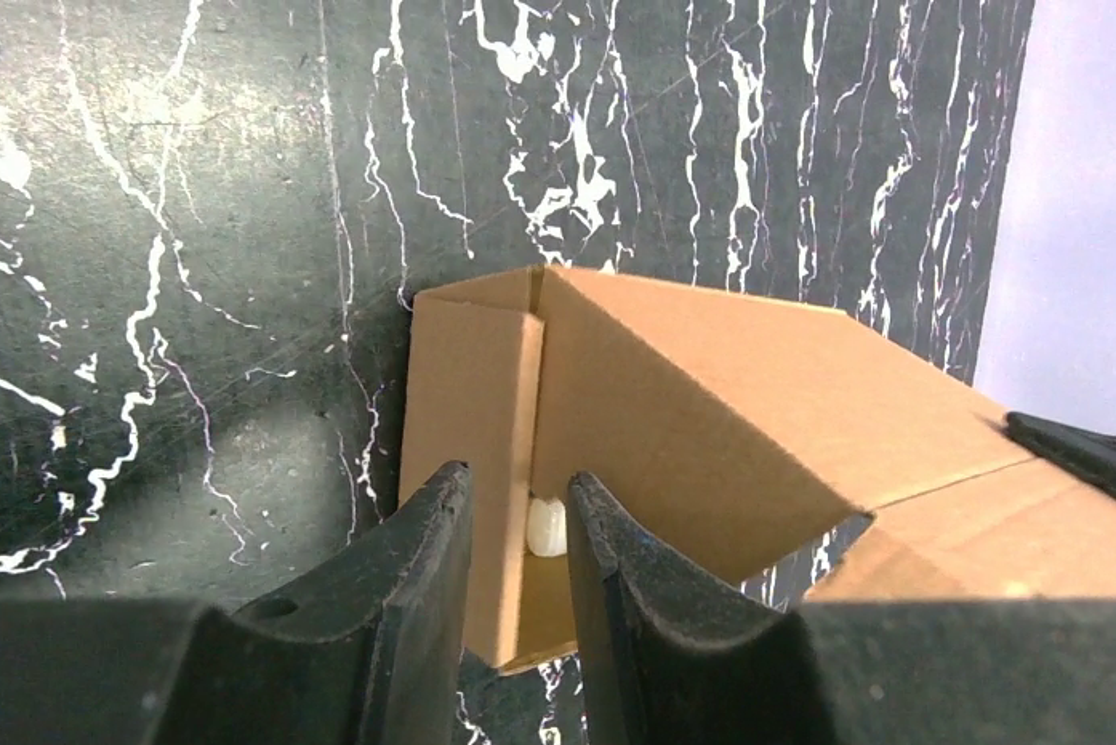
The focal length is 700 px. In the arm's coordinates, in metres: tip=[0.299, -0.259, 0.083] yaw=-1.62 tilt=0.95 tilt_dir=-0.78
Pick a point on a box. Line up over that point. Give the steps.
Box: at (762, 425)
Going straight down, the gripper lands at: (359, 415)
Error right in the image ≈ 0.026 m
Error up in the image ≈ 0.015 m
Image right, in the arm's axes = (cos(yaw), sin(yaw)) = (cos(-1.62), sin(-1.62)) = (-0.049, -0.999)
Image up, in the arm's axes = (-sin(yaw), cos(yaw)) = (0.999, -0.049)
Move = error right × image right + error up × image up = 0.026 × (-0.049, -0.999) + 0.015 × (0.999, -0.049) = (0.014, -0.027) m
New position = tip + move = (0.299, -0.259) + (0.014, -0.027) = (0.313, -0.286) m
Length of the move = √(0.014² + (-0.027)²) = 0.030 m
Lined up before moving (within 0.02 m)? 0.030 ≥ 0.02, so no
